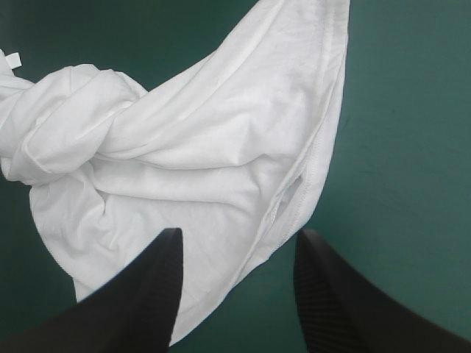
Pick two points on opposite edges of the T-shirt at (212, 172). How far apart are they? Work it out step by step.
True span ~ 27.5 cm
Opposite edges: (31, 209), (333, 148)
Span in the image = sqrt((333 - 31)**2 + (209 - 148)**2) = 308 px
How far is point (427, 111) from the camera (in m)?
0.29
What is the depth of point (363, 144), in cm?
30.2
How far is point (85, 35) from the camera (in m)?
0.37
